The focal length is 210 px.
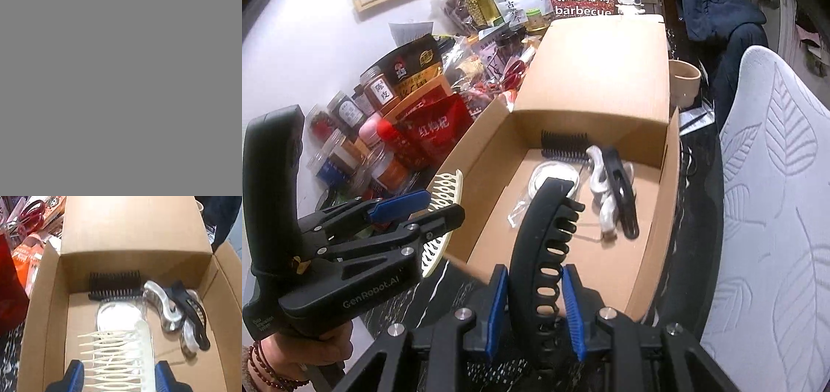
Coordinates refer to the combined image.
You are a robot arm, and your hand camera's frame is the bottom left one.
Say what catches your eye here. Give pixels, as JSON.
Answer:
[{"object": "cream comb", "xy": [122, 390]}]

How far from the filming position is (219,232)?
0.460 metres

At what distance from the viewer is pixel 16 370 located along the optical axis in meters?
0.274

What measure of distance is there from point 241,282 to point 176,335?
0.129m

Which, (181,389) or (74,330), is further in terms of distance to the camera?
(74,330)

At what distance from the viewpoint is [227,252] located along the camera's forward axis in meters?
0.268

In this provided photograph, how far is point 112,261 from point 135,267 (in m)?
0.038

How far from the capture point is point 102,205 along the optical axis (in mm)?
318

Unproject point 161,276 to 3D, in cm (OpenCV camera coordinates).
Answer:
(6.7, -3.0, 33.5)

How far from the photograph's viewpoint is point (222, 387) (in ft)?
0.837

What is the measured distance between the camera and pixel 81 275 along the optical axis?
0.321 metres

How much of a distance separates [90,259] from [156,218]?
0.127 meters

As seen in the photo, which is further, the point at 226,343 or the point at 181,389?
the point at 226,343

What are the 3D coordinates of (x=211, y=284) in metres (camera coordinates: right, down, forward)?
(0.148, -0.017, 0.313)

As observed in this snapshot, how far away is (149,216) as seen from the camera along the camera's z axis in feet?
1.044

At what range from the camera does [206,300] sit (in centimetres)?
33.4

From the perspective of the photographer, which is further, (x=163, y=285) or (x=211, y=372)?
(x=163, y=285)

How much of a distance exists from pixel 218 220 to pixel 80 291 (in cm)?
38.9
